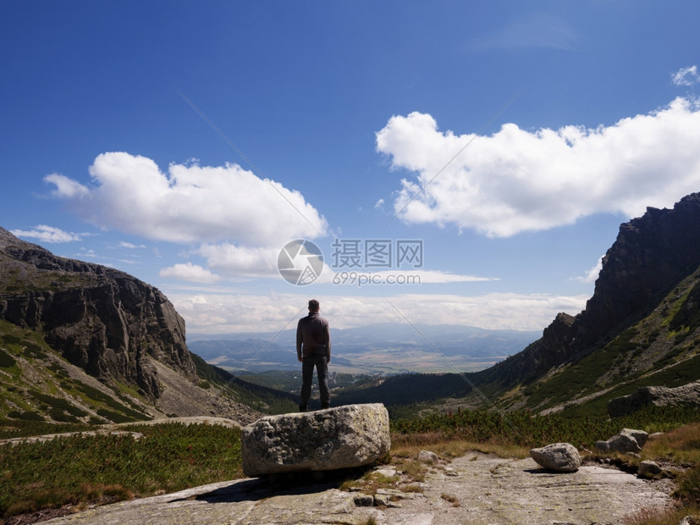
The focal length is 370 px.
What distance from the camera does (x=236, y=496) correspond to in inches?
413

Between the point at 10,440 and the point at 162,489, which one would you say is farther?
the point at 10,440

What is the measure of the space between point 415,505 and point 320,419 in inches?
132

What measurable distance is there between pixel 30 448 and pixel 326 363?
1522cm

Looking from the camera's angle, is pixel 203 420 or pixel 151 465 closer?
pixel 151 465

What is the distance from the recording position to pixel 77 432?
2381 cm

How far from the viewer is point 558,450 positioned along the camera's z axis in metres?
11.7

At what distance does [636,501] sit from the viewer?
8.79m

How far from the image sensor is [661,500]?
8835 millimetres

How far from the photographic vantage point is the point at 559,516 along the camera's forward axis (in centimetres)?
821

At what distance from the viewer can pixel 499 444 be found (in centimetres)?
1578

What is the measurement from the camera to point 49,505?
11011 mm

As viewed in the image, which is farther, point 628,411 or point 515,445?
point 628,411

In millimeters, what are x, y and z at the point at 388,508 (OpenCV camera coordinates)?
(953, 6087, 8987)

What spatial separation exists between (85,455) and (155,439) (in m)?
4.77

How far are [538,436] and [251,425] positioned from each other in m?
12.4

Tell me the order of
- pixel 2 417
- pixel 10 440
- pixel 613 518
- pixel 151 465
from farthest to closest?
1. pixel 2 417
2. pixel 10 440
3. pixel 151 465
4. pixel 613 518

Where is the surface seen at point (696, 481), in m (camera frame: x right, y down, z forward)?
(8.40, 5.36, 8.89)

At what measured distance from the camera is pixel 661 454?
12173 mm

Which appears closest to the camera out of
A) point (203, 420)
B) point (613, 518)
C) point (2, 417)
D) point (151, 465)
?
point (613, 518)

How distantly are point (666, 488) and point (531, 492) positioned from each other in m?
3.45

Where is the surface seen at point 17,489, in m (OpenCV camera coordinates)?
(-10.77, 7.39, 11.82)

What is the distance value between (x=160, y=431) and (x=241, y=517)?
21.2 metres
